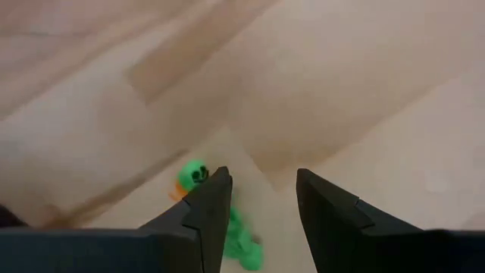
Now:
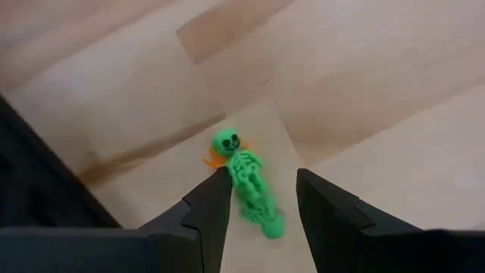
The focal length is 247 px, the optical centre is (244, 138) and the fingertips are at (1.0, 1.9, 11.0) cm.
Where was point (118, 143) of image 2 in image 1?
[79, 192]
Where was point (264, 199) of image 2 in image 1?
[237, 234]
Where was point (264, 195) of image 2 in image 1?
[238, 227]
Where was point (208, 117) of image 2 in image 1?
[171, 154]
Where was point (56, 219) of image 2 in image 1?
out of view
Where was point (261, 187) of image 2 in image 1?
[236, 218]
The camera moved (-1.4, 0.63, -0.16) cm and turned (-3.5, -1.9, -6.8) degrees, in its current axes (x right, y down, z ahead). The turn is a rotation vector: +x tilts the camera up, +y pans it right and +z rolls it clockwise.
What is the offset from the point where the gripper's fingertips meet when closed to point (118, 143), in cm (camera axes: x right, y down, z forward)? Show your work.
Match in image 1: (79, 192)
Lens distortion: small
With the camera's turn undone = (79, 192) rotated by (3.5, 1.9, 6.8) degrees = (88, 157)
Disparity in x = 88 - 118 = -30 px
Pixels from centre = 88 - 244 = -156 px
Depth = (focal length * move right - pixels from centre * move ahead) / disparity = (247 * (-1.4) - (-156) * (-0.16)) / (-30) = (-345.8 - 24.96) / (-30) = -370.76 / (-30) = 12.4 cm
Right of the camera = (x - centre x) * depth / focal length = (118 - 244) * 12.4 / 247 = -6.3 cm
Down from the camera = (y - centre y) * depth / focal length = (143 - 138) * 12.4 / 247 = 0.3 cm
From the fingertips = (right, down, depth) - fingertips = (-6.3, 0.3, 12.4) - (1.0, 1.9, 11.0) = (-7.3, -1.6, 1.4) cm
Between the fingers? no
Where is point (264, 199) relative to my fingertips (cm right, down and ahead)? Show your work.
Match in image 1: (237, 234)
Lens distortion: small
With the camera's turn undone = (237, 234) rotated by (3.5, 1.9, 6.8) degrees = (235, 216)
Disparity in x = 235 - 264 = -29 px
Pixels from centre = 235 - 244 = -9 px
Depth = (focal length * move right - pixels from centre * move ahead) / disparity = (247 * (-1.4) - (-9) * (-0.16)) / (-29) = (-345.8 - 1.44) / (-29) = -347.24 / (-29) = 12.0 cm
Right of the camera = (x - centre x) * depth / focal length = (264 - 244) * 12.0 / 247 = 1.0 cm
Down from the camera = (y - centre y) * depth / focal length = (199 - 138) * 12.0 / 247 = 3.0 cm
From the fingertips = (right, down, depth) - fingertips = (1.0, 3.0, 12.0) - (1.0, 1.9, 11.0) = (0.0, 1.1, 1.0) cm
Between the fingers? maybe
